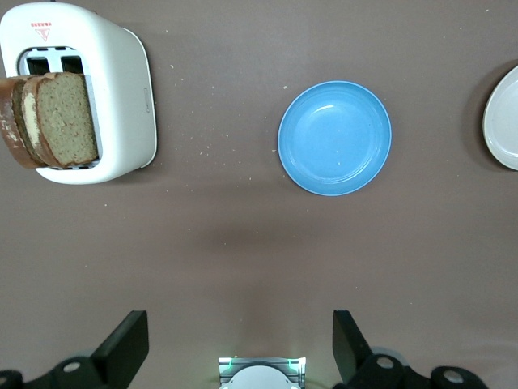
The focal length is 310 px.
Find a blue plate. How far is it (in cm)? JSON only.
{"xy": [335, 135], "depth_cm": 56.0}
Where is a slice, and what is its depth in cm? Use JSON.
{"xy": [57, 104], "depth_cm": 35.4}
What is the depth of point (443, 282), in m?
0.649
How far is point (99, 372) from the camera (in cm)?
10.9
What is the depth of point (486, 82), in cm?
54.2
